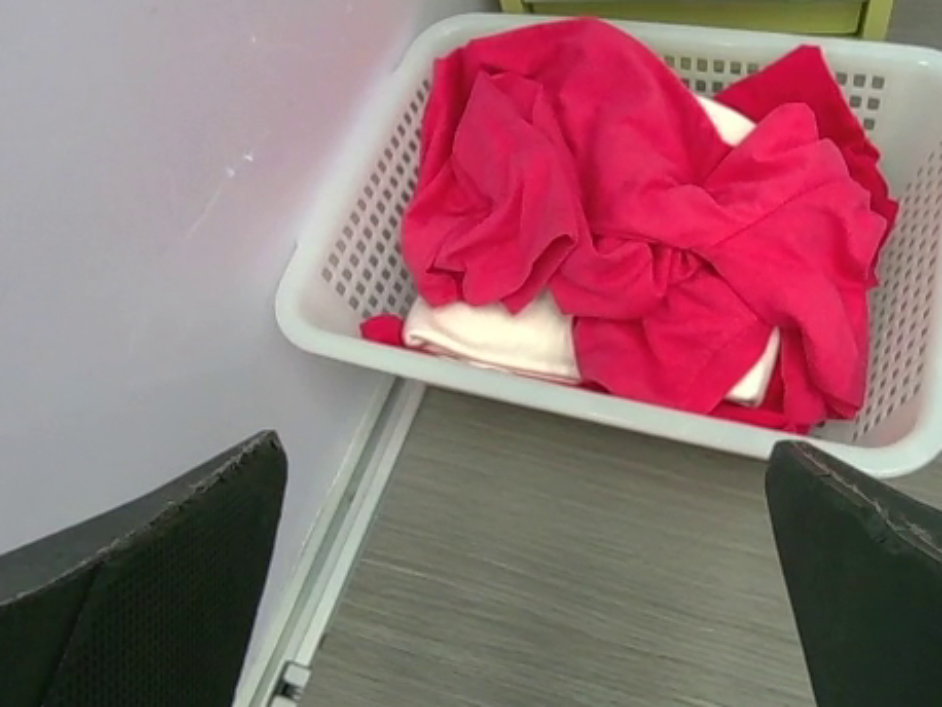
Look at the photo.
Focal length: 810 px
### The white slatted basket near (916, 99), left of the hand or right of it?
Right.

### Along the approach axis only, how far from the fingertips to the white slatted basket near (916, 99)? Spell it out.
Three hundred twenty-one millimetres.

